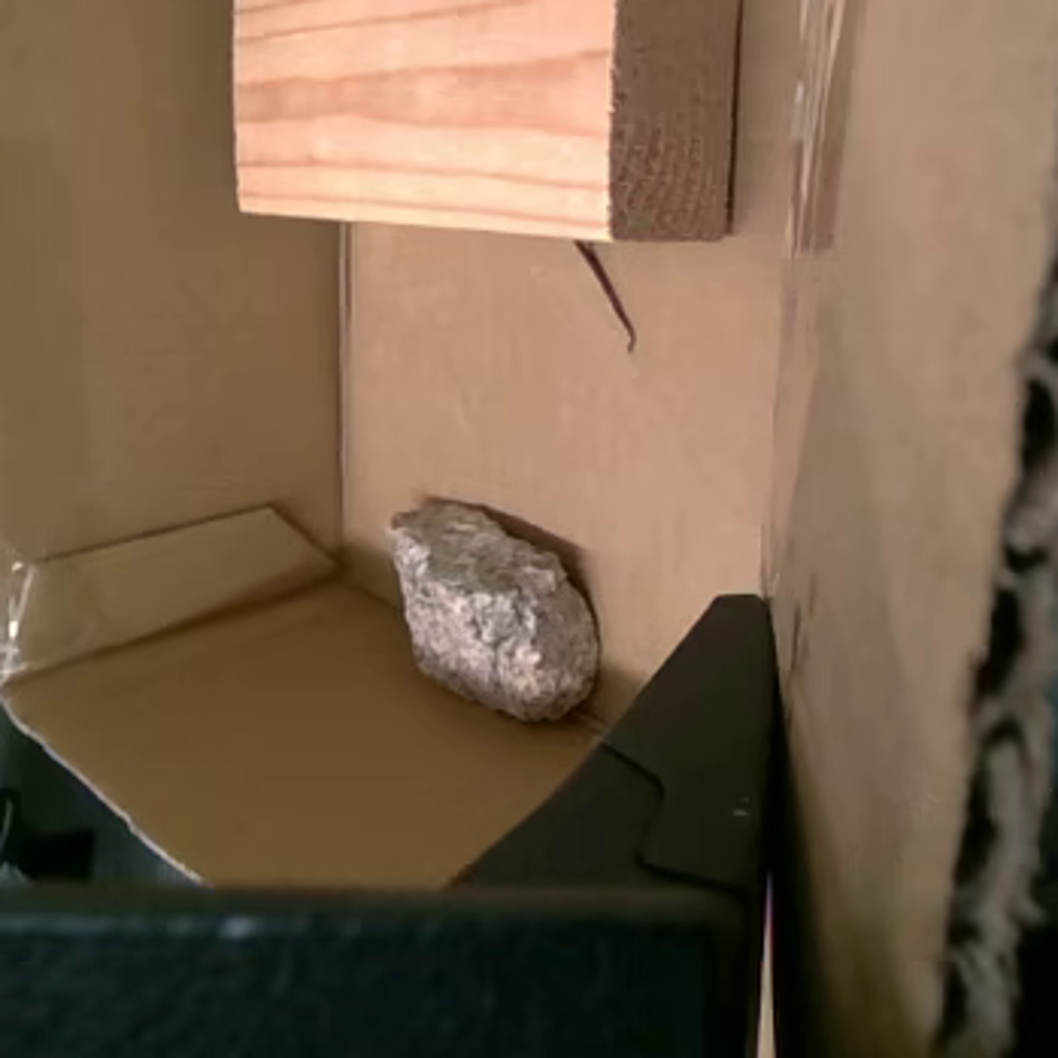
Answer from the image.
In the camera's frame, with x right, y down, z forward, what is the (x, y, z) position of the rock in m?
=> -0.040, 0.043, 0.281
